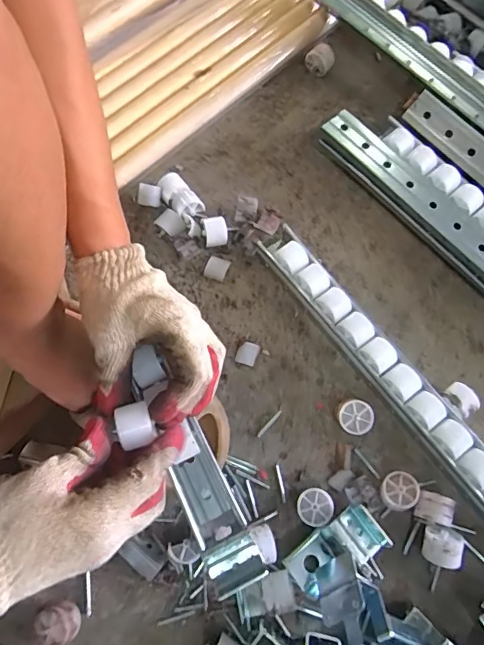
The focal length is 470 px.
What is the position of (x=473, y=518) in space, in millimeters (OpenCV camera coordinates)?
(233, 199, 473)

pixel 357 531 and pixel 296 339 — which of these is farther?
pixel 296 339

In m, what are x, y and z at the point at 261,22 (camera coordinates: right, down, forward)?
(0.029, -0.432, 0.674)

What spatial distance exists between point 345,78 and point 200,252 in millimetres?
333

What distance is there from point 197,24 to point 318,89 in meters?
0.20

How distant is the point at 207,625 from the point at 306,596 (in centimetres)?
9.8

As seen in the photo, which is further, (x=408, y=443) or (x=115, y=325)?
(x=408, y=443)

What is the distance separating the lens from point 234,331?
1.772 feet

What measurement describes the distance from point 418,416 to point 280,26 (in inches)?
22.46

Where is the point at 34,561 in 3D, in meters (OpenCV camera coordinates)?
(-0.129, 0.148, 0.291)

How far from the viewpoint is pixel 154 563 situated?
1.493 feet

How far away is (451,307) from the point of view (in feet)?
1.78

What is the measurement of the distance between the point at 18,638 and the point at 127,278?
0.36 m

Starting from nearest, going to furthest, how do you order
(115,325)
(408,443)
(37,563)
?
(37,563) < (115,325) < (408,443)

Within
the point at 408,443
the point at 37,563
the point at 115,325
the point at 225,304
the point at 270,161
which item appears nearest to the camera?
the point at 37,563

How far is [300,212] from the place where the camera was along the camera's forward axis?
1.929 ft

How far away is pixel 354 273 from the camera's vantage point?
0.56 metres

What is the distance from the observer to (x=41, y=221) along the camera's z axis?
0.24 m

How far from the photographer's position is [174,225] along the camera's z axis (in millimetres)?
565

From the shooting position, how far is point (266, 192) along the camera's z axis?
59.9 cm

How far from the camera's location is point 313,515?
1.486 ft

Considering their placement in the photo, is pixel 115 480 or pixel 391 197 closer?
pixel 115 480

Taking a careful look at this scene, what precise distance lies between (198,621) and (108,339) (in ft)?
0.96
